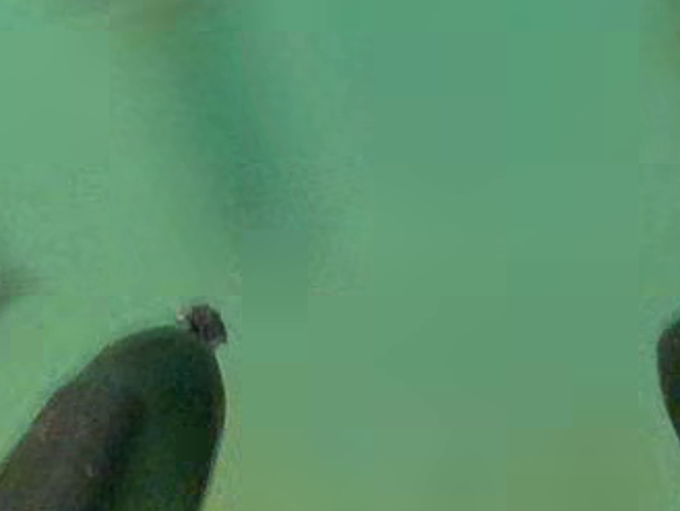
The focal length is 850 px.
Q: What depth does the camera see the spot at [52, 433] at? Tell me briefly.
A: From where the picture was taken, the spot at [52, 433] is about 73 millimeters away.
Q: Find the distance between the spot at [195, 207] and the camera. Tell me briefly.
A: Looking through the camera, the spot at [195, 207] is about 123 millimeters away.
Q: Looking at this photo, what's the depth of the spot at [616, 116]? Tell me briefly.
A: The depth of the spot at [616, 116] is 126 millimeters.
